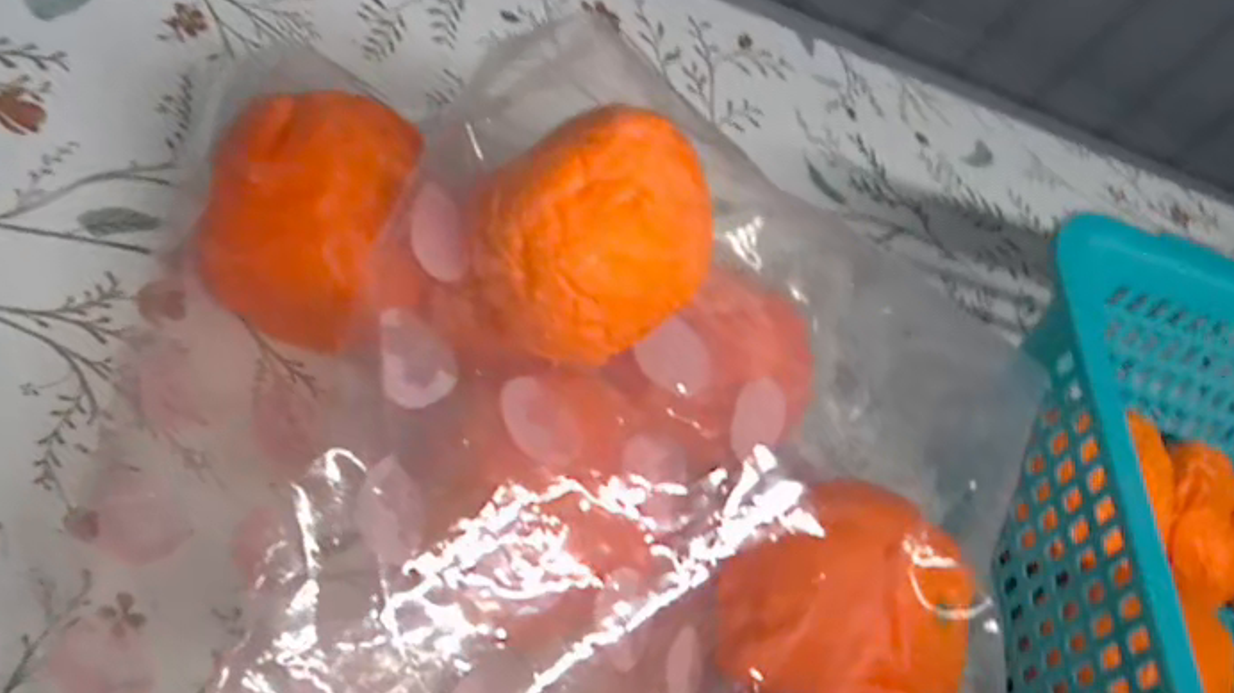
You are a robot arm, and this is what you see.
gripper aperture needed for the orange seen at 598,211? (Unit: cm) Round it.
6cm wide.
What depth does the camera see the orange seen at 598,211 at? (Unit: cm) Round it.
Estimated at 30cm.
